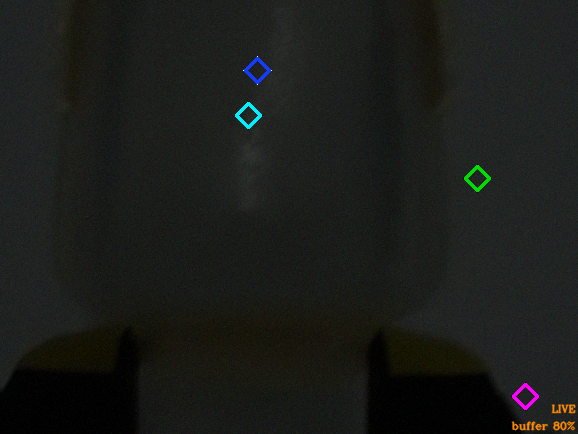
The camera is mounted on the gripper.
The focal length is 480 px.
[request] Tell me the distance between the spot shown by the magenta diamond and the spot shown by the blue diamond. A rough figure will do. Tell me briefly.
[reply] 17 centimetres
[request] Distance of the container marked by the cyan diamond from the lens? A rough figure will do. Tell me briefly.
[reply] Close to 13 centimetres.
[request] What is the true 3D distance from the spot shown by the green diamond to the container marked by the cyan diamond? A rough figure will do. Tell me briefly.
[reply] Around 10 centimetres.
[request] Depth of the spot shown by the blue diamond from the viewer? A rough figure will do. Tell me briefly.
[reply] Roughly 14 centimetres from the viewpoint.
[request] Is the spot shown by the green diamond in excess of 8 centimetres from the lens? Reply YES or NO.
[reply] YES
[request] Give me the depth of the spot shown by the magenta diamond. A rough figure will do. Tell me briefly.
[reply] I'd estimate 18 centimetres.
